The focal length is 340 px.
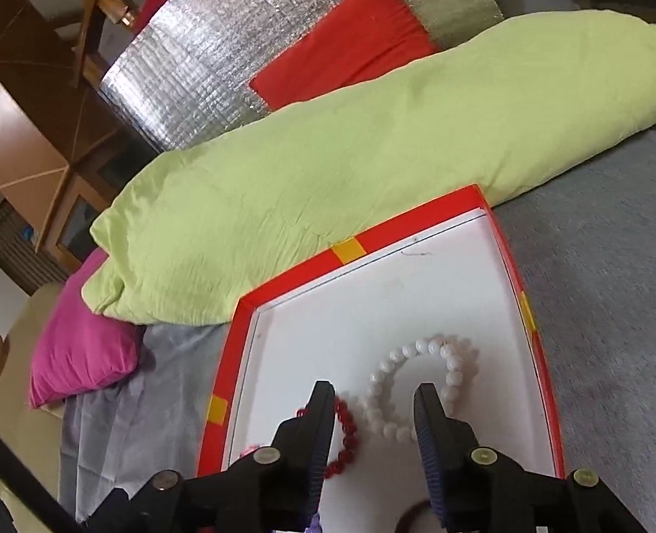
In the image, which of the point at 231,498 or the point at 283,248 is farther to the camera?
the point at 283,248

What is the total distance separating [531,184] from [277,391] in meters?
0.269

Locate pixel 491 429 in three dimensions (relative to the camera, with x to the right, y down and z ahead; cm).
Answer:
(8.2, 8.2, 14.5)

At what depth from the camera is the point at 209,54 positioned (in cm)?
73.3

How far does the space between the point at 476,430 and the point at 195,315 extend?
0.364m

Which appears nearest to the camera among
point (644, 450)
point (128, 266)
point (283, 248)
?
point (644, 450)

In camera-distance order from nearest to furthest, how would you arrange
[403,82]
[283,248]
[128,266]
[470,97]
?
[470,97], [403,82], [283,248], [128,266]

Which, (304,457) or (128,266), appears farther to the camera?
(128,266)

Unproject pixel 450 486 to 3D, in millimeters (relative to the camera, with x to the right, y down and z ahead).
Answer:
(28, 52, 65)

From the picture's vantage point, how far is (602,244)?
0.170 meters

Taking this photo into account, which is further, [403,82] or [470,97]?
[403,82]

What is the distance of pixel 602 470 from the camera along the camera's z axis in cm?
9.6

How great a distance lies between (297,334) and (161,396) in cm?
30.4

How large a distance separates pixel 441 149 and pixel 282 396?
23.7 cm

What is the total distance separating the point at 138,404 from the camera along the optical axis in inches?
20.04

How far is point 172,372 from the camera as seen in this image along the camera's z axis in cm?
47.6

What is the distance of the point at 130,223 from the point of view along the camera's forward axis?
46.0 cm

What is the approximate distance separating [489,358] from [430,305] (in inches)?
2.48

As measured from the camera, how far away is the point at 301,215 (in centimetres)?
32.0

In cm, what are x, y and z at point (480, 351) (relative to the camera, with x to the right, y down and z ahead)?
(8.7, 4.8, 17.9)

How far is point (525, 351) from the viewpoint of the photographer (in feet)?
0.527

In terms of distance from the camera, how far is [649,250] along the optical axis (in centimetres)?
14.3

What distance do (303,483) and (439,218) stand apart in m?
0.233
